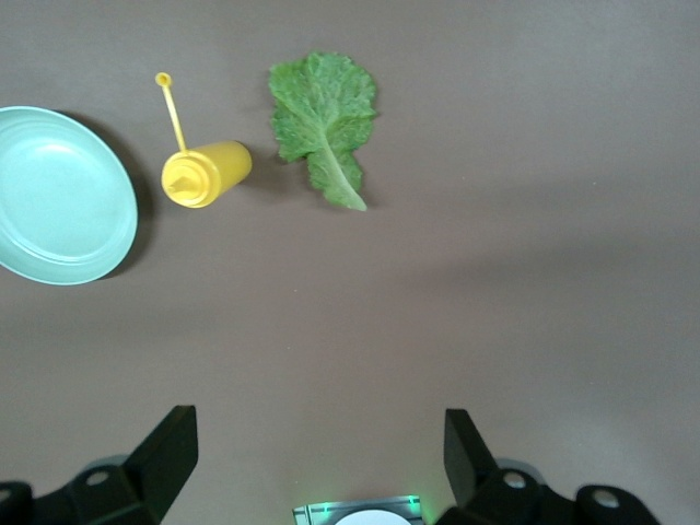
Q1. How far are the tips of the gripper jaws from the green lettuce leaf located at (324, 93)?
A. 14.5 in
B. 7.2 in
A1. A

